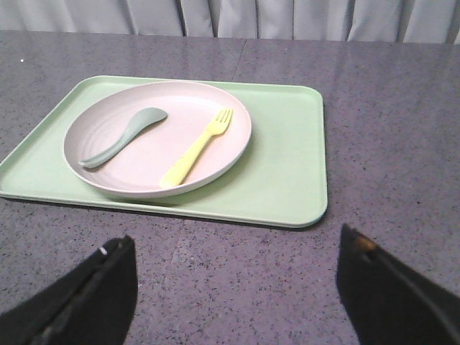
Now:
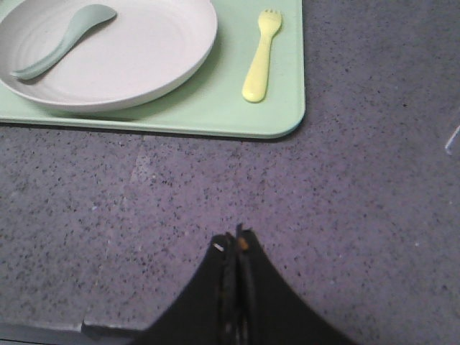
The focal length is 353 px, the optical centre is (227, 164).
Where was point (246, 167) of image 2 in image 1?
[274, 253]
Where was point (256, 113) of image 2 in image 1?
[284, 204]
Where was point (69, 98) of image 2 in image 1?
[123, 185]
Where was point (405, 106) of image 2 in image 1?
[418, 203]
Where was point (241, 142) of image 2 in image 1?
[270, 230]
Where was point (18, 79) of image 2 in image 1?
[84, 167]
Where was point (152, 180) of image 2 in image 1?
[190, 262]
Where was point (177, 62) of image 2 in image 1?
[215, 156]
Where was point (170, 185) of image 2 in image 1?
[206, 267]
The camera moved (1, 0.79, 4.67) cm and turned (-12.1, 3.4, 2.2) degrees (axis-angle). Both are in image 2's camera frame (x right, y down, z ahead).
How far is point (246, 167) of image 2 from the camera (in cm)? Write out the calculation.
In image 1: (274, 253)
Lens distortion: small
Corrected for the turn = (274, 253) rotated by (12.1, -3.4, -2.2) degrees = (254, 175)
Disparity in x = 254 - 246 = 8 px, too small to triangulate
Depth ~ 29.4 cm
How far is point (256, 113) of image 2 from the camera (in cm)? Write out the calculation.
In image 1: (284, 204)
Lens distortion: small
Corrected for the turn = (284, 204) rotated by (12.1, -3.4, -2.2) degrees = (263, 127)
Disparity in y = 127 - 113 = 14 px
Pixels from centre = 127 - 164 = -37 px
Depth = (focal length * move down - pixels from centre * move ahead) / disparity = (353 * 0.79 - (-37) * 4.67) / 14 = (278.87 - (-172.79)) / 14 = 451.66 / 14 = 32.3 cm
